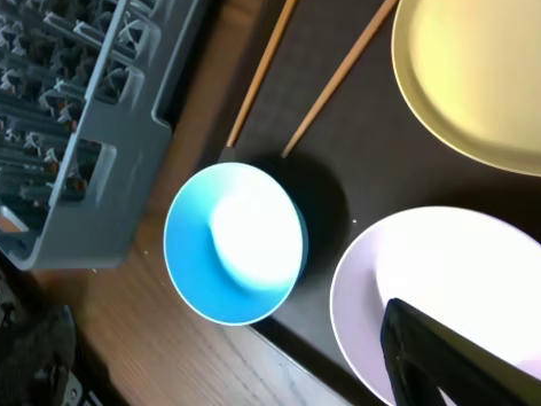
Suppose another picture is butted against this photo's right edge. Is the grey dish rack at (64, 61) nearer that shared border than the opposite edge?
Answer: no
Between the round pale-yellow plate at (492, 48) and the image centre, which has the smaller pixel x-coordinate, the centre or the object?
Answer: the centre
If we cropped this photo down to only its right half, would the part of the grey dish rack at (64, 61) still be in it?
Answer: no
